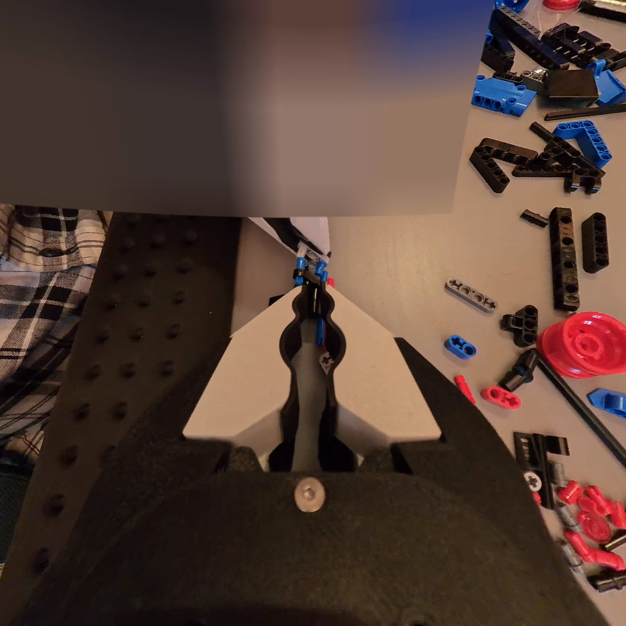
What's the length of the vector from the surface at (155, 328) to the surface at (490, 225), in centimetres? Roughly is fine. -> approximately 23 cm
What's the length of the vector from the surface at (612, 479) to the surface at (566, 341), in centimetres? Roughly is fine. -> approximately 7 cm
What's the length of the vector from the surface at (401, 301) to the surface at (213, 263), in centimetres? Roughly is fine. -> approximately 12 cm
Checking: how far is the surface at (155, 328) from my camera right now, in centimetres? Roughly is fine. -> approximately 16 cm
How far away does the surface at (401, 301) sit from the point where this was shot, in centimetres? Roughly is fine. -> approximately 17 cm
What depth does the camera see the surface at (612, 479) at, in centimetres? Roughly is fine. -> approximately 12 cm
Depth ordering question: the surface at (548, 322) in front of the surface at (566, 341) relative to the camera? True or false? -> false
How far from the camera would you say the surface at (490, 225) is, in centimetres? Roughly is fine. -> approximately 18 cm
